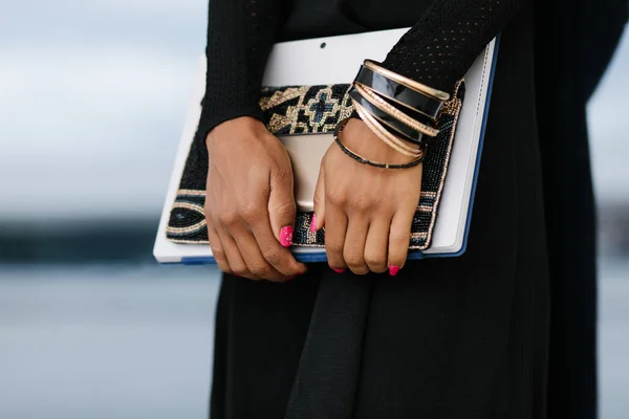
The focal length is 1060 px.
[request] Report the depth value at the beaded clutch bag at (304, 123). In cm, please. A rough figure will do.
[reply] Around 99 cm.
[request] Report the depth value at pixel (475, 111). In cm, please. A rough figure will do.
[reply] Around 91 cm.
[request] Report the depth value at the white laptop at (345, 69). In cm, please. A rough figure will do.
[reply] Around 100 cm.
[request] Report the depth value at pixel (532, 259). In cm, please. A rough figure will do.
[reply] Around 97 cm.
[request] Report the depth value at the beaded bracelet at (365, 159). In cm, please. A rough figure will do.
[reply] Around 86 cm.
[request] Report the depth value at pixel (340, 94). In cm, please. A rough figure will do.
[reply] Around 98 cm.
